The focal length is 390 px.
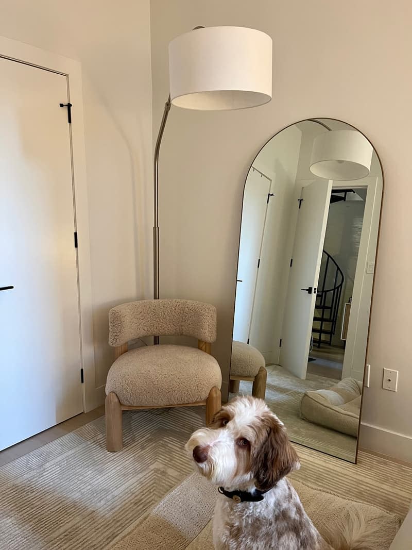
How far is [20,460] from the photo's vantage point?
2105 millimetres

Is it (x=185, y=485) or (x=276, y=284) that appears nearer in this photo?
(x=185, y=485)

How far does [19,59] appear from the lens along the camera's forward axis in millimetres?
1995

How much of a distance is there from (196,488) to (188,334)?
929mm

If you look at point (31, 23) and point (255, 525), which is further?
point (31, 23)

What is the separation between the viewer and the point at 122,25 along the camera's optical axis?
2527mm

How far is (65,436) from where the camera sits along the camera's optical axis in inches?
91.7

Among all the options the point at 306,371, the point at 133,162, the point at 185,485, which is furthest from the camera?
the point at 133,162

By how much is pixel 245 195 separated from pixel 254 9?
108 cm

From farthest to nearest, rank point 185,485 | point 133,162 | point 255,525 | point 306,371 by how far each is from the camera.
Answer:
point 133,162 → point 306,371 → point 185,485 → point 255,525

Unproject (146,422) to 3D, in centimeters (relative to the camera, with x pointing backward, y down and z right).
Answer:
(-247, 94, -38)

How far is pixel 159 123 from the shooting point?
2.79m

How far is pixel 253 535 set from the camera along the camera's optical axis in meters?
1.13

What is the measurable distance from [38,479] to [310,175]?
2174mm

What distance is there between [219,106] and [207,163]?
2.54 ft

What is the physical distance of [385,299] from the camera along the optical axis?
211cm

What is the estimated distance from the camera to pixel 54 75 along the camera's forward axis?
2164 mm

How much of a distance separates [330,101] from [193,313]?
4.85 feet

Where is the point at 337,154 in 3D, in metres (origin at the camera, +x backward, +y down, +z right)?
(-2.12, -0.66, 0.72)

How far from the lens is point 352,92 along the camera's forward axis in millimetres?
2062

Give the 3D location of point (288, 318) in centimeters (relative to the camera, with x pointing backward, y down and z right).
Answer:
(-235, 26, 50)

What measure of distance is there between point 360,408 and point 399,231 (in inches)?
38.9

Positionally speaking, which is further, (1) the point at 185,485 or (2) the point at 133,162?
(2) the point at 133,162
